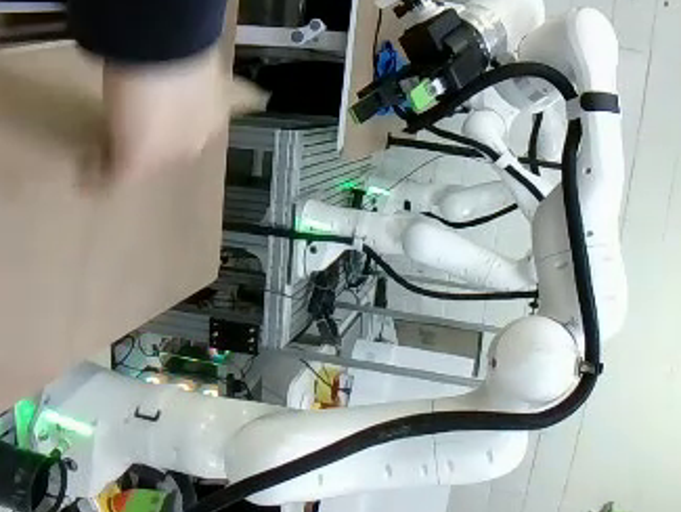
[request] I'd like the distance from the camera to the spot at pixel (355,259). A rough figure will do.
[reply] Close to 248 centimetres.
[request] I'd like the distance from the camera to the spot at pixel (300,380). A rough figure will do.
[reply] Close to 205 centimetres.
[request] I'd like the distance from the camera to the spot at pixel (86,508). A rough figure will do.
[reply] Close to 100 centimetres.
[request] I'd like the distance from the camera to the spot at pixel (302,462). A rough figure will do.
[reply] Close to 85 centimetres.
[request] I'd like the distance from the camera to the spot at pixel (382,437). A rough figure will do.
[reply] Close to 84 centimetres.
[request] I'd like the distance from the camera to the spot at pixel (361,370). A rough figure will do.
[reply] Close to 218 centimetres.
